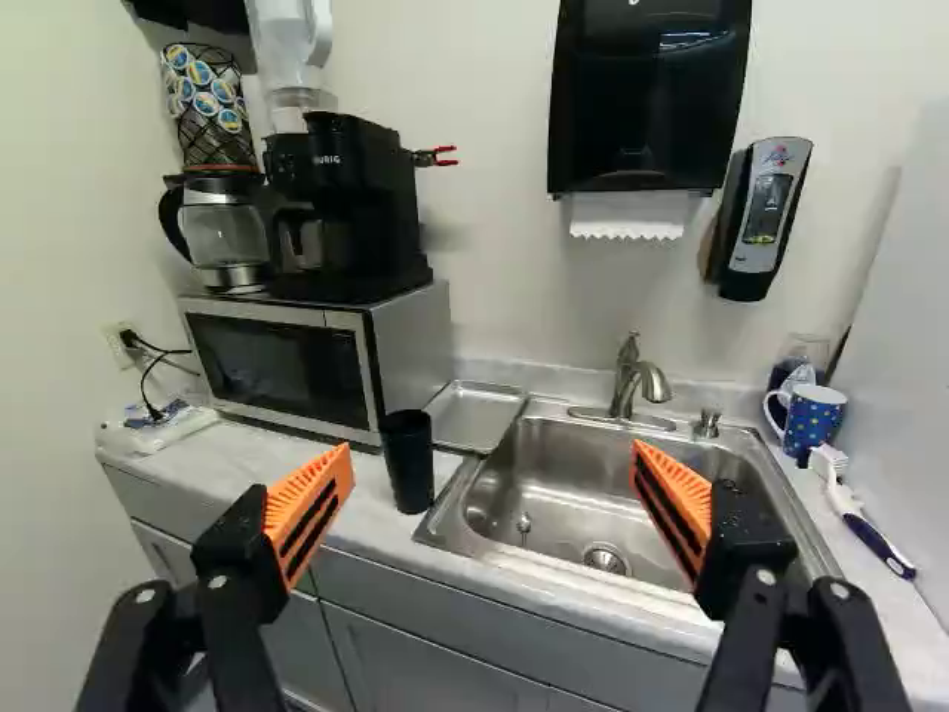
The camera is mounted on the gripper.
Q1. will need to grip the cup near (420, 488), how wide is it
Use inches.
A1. That'd be about 2.9 inches.

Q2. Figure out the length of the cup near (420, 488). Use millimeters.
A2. Somewhere around 178 millimeters.

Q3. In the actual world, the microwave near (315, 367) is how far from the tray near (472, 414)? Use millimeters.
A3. They're about 395 millimeters apart.

